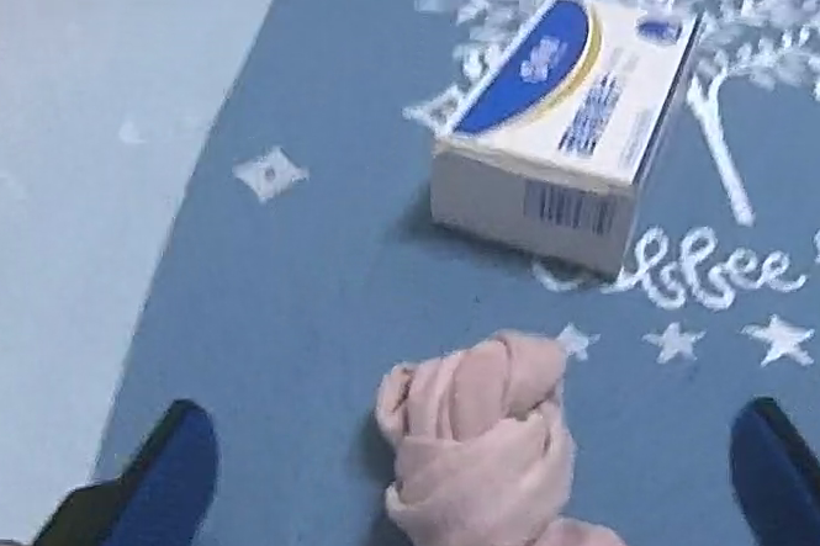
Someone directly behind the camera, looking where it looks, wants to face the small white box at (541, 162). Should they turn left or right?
right

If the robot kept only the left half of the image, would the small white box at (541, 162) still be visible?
no

